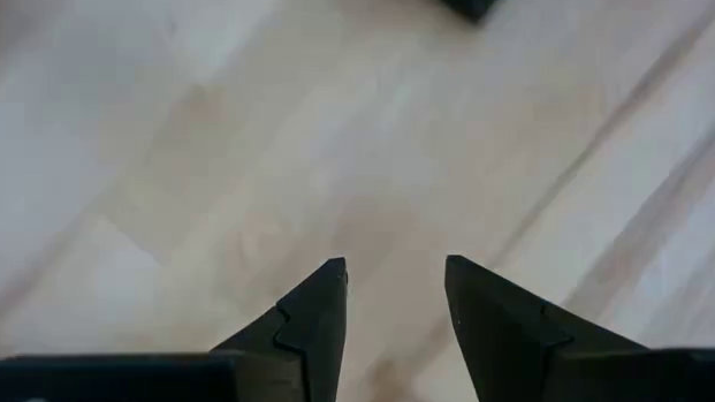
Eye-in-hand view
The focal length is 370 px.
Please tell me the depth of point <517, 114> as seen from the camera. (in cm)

Maybe 22.5cm.

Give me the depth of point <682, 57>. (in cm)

I'd say 22.6cm.

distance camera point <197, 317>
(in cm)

22.1cm, roughly.

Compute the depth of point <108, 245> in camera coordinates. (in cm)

22.1cm or so.

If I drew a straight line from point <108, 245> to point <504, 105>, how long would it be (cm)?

roughly 25.2cm

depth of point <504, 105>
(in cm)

It's 22.5cm away.

